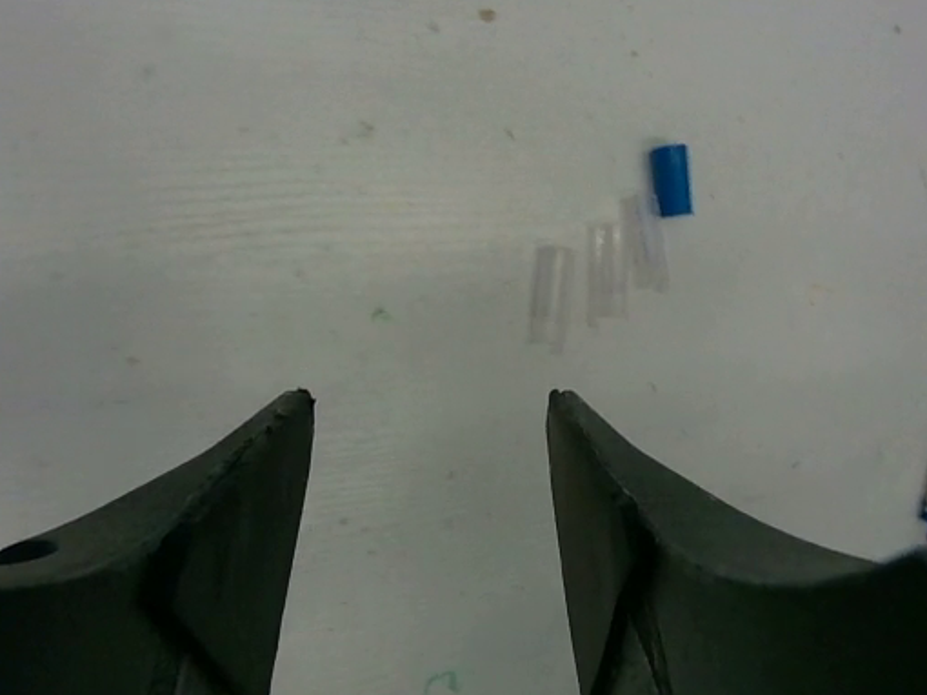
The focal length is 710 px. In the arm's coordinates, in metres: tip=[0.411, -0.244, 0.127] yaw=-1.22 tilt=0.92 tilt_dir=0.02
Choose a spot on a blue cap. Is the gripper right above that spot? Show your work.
Blue cap: at (667, 159)
Spot straight below the gripper: (324, 357)
Offset right in the picture ≈ 0.144 m
Offset up in the picture ≈ 0.082 m
Picture right, in the arm's axes = (cos(yaw), sin(yaw)) = (cos(-1.22), sin(-1.22)) = (0.344, -0.939)
Picture up, in the arm's axes = (-sin(yaw), cos(yaw)) = (0.939, 0.344)
Move = offset right · picture right + offset up · picture up = 0.144 · (0.344, -0.939) + 0.082 · (0.939, 0.344) = (0.127, -0.107) m
New position = tip + move = (0.411, -0.244) + (0.127, -0.107) = (0.538, -0.351) m
Distance to move = √(0.127² + (-0.107)²) = 0.166 m
Lined up (within 0.02 m)? 0.166 ≥ 0.02, so no
